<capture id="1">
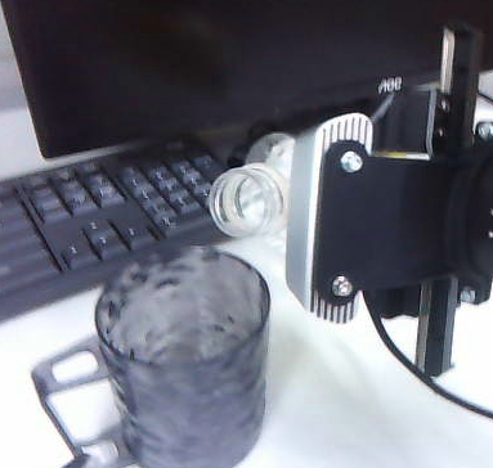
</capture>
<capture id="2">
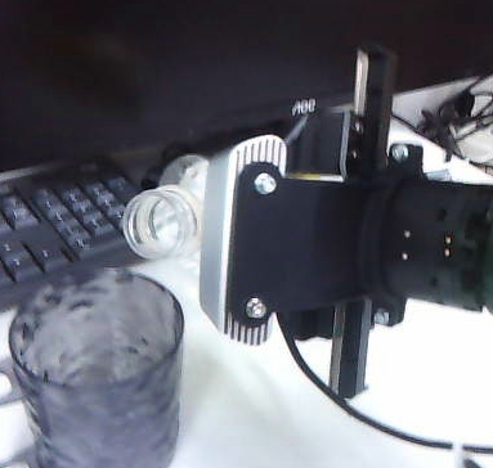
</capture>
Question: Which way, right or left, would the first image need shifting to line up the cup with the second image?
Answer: left

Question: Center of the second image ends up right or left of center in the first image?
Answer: right

